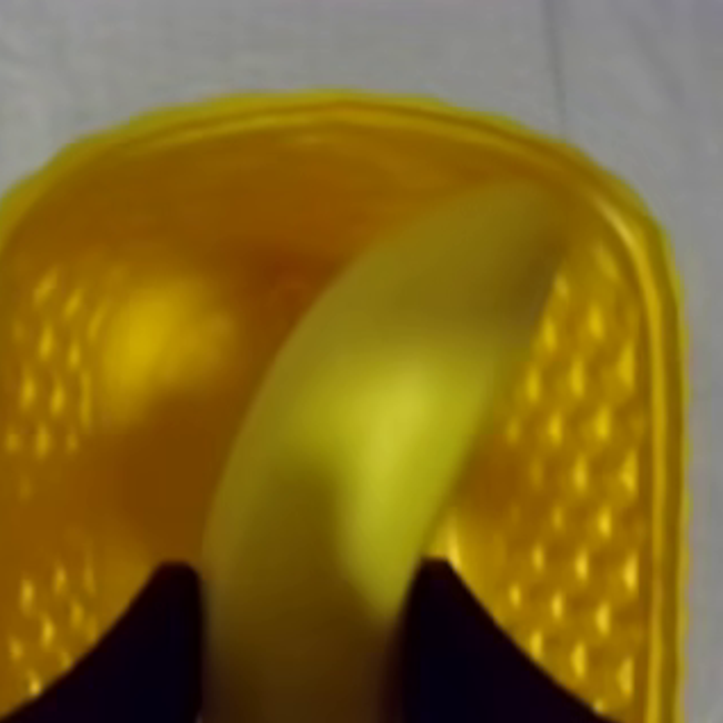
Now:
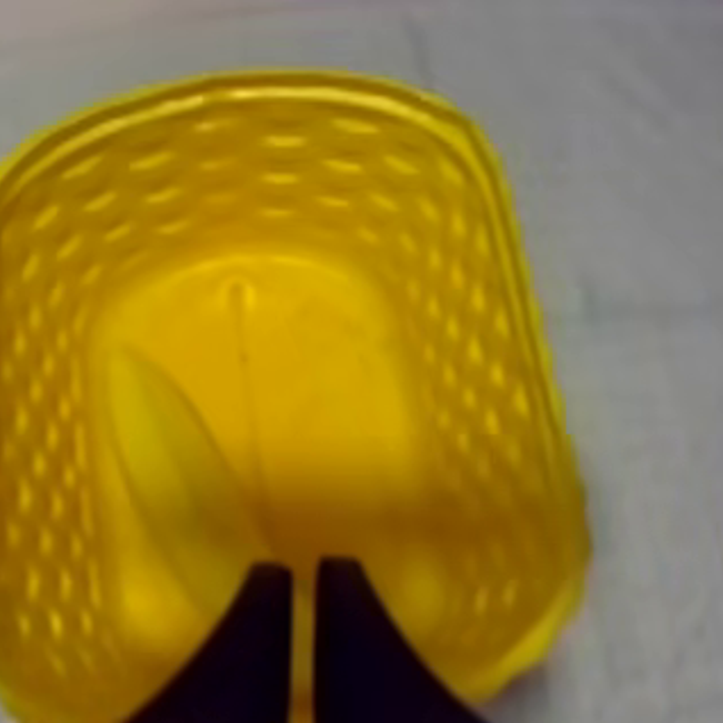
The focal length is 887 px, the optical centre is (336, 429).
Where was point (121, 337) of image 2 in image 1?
[146, 343]
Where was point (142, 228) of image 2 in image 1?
[191, 224]
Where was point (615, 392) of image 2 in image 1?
[692, 481]
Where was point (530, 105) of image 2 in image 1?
[670, 108]
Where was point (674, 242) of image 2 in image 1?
out of view
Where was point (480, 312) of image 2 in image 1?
[600, 441]
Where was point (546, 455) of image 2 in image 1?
[647, 662]
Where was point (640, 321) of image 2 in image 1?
out of view
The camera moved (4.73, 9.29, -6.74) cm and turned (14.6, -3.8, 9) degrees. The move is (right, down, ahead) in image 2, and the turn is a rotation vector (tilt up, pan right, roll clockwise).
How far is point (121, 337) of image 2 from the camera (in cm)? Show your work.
In image 1: (146, 343)
Lens distortion: small
With the camera's turn undone = (146, 343) rotated by (-14.6, 3.8, -9) degrees = (212, 596)
Disparity in y = 596 - 337 = 259 px
Pixels from centre = 596 - 429 = 167 px
Depth = (focal length * move down - pixels from centre * move ahead) / disparity = (887 * 9.29 - 167 * (-6.74)) / 259 = (8240.23 - (-1125.58)) / 259 = 9365.81 / 259 = 36.2 cm
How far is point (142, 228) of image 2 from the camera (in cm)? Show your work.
In image 1: (191, 224)
Lens distortion: too large to triangulate
Depth by eye ~ 34.3 cm
